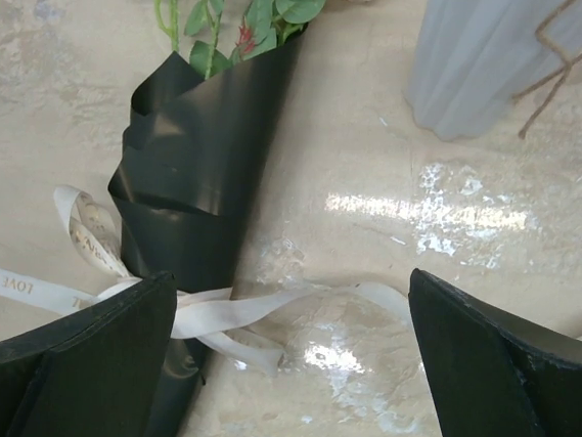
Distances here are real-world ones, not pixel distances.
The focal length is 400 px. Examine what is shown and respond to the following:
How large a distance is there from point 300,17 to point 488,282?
24.9 cm

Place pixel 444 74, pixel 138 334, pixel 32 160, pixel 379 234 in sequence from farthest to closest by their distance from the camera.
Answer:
pixel 32 160 > pixel 379 234 > pixel 444 74 > pixel 138 334

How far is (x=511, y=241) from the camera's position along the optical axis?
311 millimetres

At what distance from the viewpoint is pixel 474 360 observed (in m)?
0.095

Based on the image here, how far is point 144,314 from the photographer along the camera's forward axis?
4.66 inches

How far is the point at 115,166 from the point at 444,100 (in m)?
0.287

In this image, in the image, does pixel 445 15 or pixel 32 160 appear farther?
pixel 32 160

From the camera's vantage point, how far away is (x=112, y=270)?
0.309 metres

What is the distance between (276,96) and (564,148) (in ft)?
0.744

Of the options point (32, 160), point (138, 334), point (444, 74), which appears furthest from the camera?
point (32, 160)

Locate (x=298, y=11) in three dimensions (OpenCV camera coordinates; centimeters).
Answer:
(0.5, -15.3, 30.1)

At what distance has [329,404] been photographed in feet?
1.065

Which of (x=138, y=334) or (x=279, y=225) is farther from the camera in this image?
(x=279, y=225)

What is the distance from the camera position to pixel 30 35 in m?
0.401

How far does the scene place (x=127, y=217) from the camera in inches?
11.56

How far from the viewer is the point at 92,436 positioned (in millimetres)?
88

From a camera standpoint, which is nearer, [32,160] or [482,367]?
[482,367]

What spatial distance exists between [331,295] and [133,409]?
0.235m

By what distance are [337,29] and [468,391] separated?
0.324 meters

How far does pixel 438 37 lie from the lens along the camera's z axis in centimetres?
21.3

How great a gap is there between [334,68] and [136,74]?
184 millimetres

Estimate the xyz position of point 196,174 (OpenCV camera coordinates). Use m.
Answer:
(-0.069, -0.032, 0.298)

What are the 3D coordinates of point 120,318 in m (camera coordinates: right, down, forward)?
(-0.043, 0.026, 0.102)
